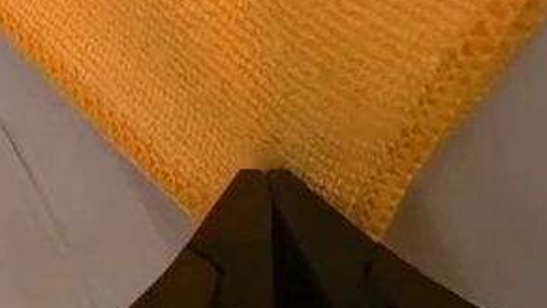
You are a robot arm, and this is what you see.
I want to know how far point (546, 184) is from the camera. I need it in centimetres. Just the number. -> 9.9
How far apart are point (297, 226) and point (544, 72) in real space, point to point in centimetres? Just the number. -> 4.5
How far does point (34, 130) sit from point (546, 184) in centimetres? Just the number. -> 10.6
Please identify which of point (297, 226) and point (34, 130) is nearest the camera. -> point (297, 226)
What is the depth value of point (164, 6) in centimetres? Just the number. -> 12.0
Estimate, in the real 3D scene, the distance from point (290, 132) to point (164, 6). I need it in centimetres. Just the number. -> 3.6
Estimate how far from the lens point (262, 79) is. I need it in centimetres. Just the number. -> 11.4
